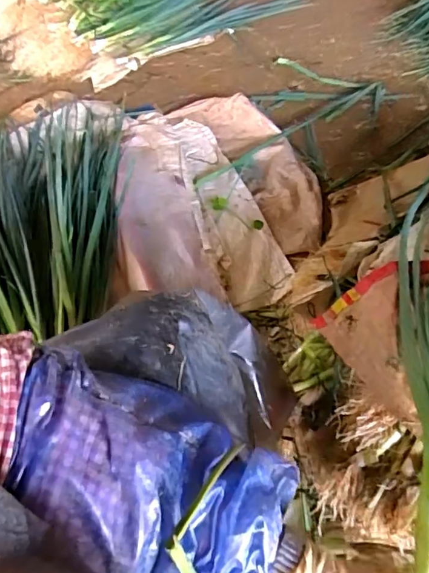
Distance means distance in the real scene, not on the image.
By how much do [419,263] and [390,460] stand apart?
0.839 feet

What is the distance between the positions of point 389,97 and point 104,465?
1.122 m

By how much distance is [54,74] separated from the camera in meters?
1.275

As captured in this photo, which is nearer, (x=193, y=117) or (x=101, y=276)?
(x=101, y=276)

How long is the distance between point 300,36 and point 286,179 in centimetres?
57.4

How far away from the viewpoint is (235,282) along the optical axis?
882 mm

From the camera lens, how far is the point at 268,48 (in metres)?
1.275

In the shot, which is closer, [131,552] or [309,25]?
[131,552]

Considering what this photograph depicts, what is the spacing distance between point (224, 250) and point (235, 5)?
93.3cm

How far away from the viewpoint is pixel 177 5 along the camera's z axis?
1.432 meters

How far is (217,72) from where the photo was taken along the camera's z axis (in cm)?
124.8

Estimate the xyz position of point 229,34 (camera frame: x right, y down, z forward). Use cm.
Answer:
(4.5, -73.8, 132.9)

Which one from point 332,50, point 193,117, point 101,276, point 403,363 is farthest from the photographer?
point 332,50

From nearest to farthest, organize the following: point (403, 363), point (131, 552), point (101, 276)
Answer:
point (131, 552) < point (403, 363) < point (101, 276)

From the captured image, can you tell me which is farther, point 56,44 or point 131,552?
point 56,44

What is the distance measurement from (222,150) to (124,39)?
1.947 feet

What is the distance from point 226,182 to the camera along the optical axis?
100.3 cm

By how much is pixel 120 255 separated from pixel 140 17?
90.7cm

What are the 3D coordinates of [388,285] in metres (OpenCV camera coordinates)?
(0.218, -0.003, 0.605)

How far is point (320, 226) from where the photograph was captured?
924mm

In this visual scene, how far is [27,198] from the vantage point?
0.981 meters

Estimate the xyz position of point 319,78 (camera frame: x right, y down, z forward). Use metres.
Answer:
(0.273, -0.541, 1.200)

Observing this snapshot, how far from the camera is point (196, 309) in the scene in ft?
1.407
